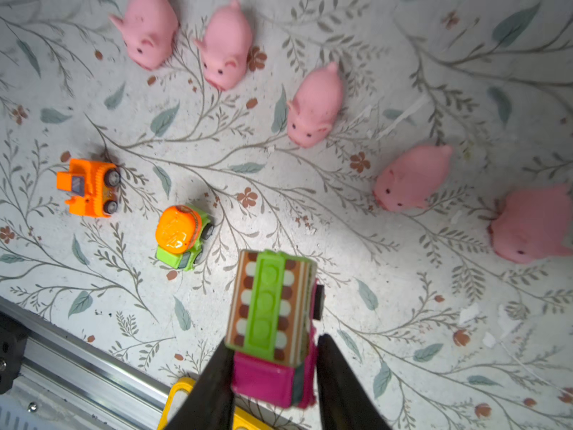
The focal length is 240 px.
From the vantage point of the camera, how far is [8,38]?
192 millimetres

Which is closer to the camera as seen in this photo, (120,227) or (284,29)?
(284,29)

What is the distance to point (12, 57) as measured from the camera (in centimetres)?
19.4

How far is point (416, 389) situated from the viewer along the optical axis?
194 millimetres

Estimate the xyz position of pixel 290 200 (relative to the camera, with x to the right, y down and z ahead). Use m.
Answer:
(0.002, -0.010, 0.186)

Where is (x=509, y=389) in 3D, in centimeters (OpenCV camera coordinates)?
(16.5, 12.1, 18.7)

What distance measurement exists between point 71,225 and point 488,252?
0.34 meters

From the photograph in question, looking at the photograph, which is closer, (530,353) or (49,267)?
(530,353)

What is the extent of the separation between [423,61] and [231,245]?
18.6 cm

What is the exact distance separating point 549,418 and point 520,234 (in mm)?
142

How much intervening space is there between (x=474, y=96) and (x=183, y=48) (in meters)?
0.21

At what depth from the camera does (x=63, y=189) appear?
6.62 inches

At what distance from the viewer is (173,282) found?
20.5 centimetres

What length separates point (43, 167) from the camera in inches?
8.06

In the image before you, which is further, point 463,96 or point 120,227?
point 120,227

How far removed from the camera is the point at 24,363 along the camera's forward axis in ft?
0.77

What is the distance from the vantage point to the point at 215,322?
0.21 meters

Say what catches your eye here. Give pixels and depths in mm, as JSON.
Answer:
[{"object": "orange vehicle", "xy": [90, 188], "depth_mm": 181}]
